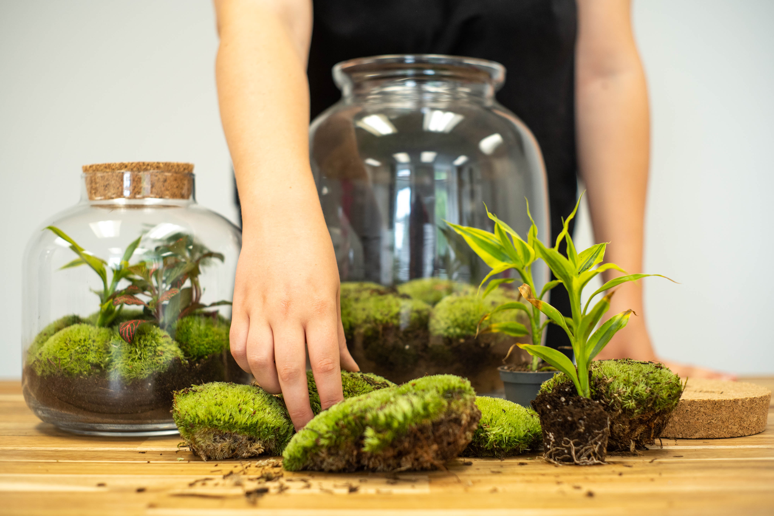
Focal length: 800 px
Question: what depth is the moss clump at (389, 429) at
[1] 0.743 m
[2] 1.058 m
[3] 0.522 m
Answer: 3

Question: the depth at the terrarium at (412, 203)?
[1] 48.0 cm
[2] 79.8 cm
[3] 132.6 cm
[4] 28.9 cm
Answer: 2

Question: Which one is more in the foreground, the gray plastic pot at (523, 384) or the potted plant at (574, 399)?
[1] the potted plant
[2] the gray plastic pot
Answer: 1

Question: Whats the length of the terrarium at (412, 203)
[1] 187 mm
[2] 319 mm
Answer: 2

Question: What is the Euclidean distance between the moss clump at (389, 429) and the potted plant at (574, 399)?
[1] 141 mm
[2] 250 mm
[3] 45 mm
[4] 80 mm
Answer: 1

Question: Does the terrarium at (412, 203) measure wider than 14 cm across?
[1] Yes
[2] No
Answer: 1

